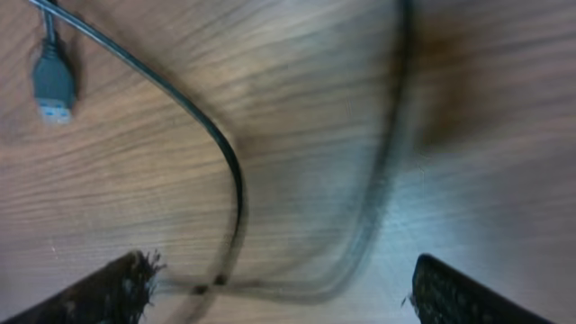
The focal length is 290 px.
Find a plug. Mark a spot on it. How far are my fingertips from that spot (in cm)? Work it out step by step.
Where the fingertips would meet: at (284, 268), depth ≈ 9.5 cm
Plug: at (52, 79), depth ≈ 14.4 cm
Ahead = object depth − fingertip depth = 14.4 − 9.5 = 4.9 cm
Right of the fingertips ≈ -11.6 cm
Down from the fingertips ≈ -7.5 cm
Straight-line distance = √(ahead² + right² + down²) = √(4.9² + (-11.6)² + (-7.5)²) = 14.7 cm
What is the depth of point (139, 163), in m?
0.160
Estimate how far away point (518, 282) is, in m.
0.126
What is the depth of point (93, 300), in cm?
6.6
